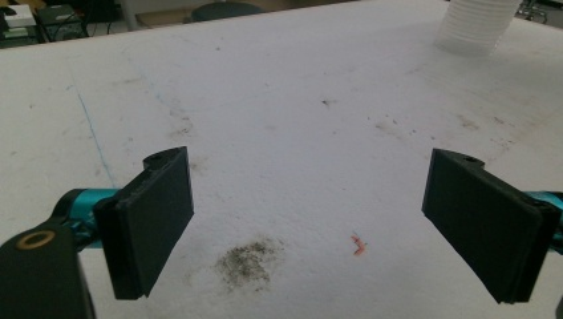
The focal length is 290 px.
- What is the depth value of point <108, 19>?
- Roughly 1599 millimeters
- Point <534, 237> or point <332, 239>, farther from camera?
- Point <332, 239>
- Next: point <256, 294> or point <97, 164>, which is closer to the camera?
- Point <256, 294>
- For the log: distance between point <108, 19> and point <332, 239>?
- Roughly 1947 millimeters
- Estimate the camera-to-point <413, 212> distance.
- Roughly 162 millimeters
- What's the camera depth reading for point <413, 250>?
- Roughly 143 millimeters
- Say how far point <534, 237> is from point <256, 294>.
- Roughly 98 millimeters
